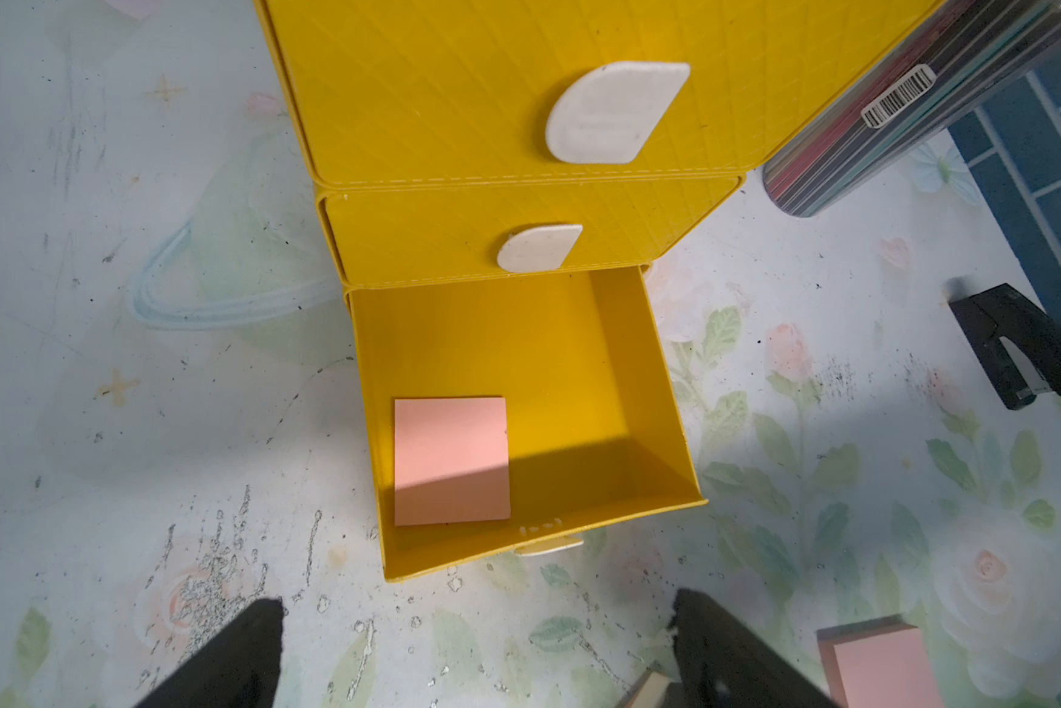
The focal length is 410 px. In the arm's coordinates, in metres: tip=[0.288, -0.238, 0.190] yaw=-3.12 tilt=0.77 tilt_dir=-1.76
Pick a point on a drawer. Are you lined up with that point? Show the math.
Drawer: pixel (427, 71)
Going straight down, the gripper lands at: (424, 533)
Offset right in the image ≈ -0.017 m
Offset up in the image ≈ 0.121 m
Image right, in the arm's axes = (cos(yaw), sin(yaw)) = (cos(-3.12), sin(-3.12)) = (-1.000, -0.022)
Image up, in the arm's axes = (-sin(yaw), cos(yaw)) = (0.022, -1.000)
Move = offset right * image right + offset up * image up = -0.017 * (-1.000, -0.022) + 0.121 * (0.022, -1.000) = (0.020, -0.121) m
Goal = tip + move = (0.288, -0.238) + (0.020, -0.121) = (0.308, -0.359) m
Distance to move = sqrt(0.020^2 + (-0.121)^2) = 0.123 m
Lined up (within 0.02 m)? 0.123 >= 0.02, so no
